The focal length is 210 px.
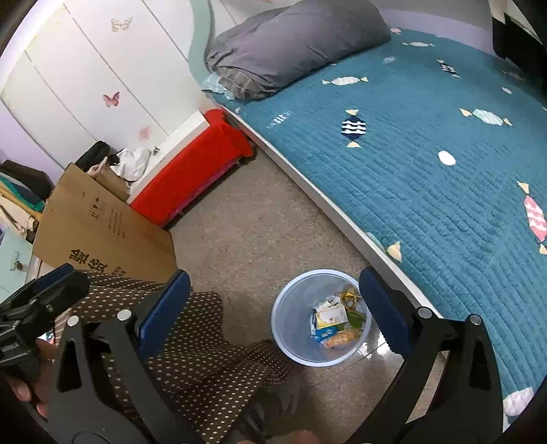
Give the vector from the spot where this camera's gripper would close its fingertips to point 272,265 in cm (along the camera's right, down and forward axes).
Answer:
(-1.1, 20.1, 75.5)

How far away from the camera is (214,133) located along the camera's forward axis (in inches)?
42.48

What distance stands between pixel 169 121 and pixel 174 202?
0.565 metres

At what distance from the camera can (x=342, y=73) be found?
2.218 ft

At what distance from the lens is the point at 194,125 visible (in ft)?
3.611

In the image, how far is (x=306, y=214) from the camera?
94.3 centimetres

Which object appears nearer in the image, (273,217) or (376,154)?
(376,154)

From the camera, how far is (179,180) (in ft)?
3.753

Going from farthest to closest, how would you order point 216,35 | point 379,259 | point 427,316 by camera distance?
point 216,35
point 379,259
point 427,316

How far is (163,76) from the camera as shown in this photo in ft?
3.281

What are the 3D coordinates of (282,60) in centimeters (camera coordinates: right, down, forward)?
(3.2, -58.1, 66.7)

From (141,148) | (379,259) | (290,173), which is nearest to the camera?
(379,259)

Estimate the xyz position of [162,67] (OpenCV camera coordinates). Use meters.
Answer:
(-0.707, -0.901, 0.957)

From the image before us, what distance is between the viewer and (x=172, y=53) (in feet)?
3.042

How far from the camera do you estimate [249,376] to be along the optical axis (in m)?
0.289

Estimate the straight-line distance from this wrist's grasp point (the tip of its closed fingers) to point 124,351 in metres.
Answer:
0.099

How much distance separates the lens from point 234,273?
94.8cm

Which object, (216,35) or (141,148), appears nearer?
(216,35)

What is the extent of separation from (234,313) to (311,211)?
1.878 feet

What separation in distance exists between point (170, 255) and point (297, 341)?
937 millimetres

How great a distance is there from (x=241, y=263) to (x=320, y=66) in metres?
0.973

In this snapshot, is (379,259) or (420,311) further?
(379,259)

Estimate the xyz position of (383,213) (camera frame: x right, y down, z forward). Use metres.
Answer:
(0.195, 0.005, 0.342)

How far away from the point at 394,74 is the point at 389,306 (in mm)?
800

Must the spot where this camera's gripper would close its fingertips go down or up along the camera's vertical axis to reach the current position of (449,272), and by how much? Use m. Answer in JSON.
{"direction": "down", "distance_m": 0.060}

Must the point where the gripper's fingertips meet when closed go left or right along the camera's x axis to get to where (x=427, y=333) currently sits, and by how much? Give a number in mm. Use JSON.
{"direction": "right", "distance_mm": 55}

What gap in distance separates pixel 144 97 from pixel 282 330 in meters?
1.458
